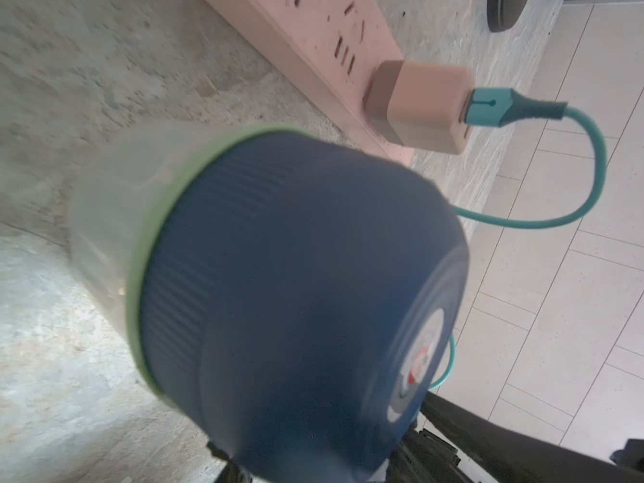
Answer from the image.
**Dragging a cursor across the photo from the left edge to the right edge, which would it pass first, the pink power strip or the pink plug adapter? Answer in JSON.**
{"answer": "the pink power strip"}

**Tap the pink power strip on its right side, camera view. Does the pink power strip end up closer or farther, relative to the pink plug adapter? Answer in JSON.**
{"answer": "farther"}

